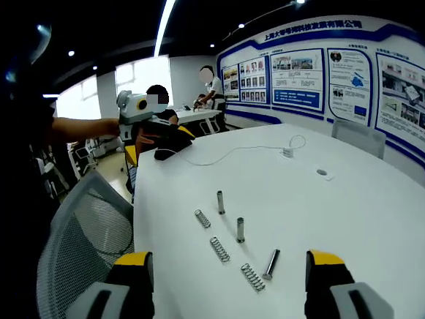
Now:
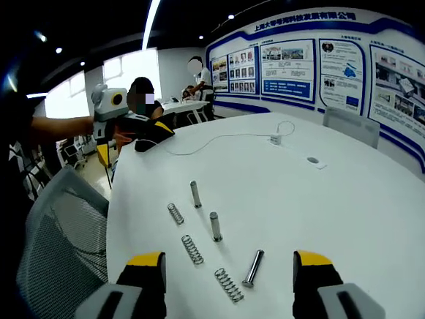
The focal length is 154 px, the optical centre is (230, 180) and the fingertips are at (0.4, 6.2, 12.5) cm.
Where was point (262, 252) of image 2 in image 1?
[278, 251]
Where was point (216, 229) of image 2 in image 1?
[241, 232]
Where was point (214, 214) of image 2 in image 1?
[241, 219]
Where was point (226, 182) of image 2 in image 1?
[246, 192]
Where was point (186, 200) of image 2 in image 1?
[210, 207]
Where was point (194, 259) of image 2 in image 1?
[222, 257]
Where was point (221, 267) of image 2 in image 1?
[246, 262]
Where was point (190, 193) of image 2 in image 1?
[215, 201]
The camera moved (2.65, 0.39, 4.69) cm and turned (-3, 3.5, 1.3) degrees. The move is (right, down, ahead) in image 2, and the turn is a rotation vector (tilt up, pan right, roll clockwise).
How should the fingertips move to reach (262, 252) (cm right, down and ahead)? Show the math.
Match in image 1: (278, 251)
Lens distortion: too large to triangulate
Depth ~ 20.7 cm
Right of the camera ~ 4.8 cm
Down from the camera ~ 10.5 cm
From the fingertips = (right, down, depth) - fingertips = (4.8, 10.5, 20.7) - (0.4, 6.2, 12.5) = (4.4, 4.3, 8.2) cm
If I closed now, would that point be between the fingertips? no
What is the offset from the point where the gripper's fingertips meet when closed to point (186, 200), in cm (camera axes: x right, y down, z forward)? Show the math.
Match in image 1: (210, 207)
Lens distortion: too large to triangulate
Depth ~ 32.2 cm
Right of the camera ~ -9.5 cm
Down from the camera ~ 4.2 cm
From the fingertips = (right, down, depth) - fingertips = (-9.5, 4.2, 32.2) - (0.4, 6.2, 12.5) = (-9.9, -2.0, 19.7) cm
If I closed now, would that point be between the fingertips? no
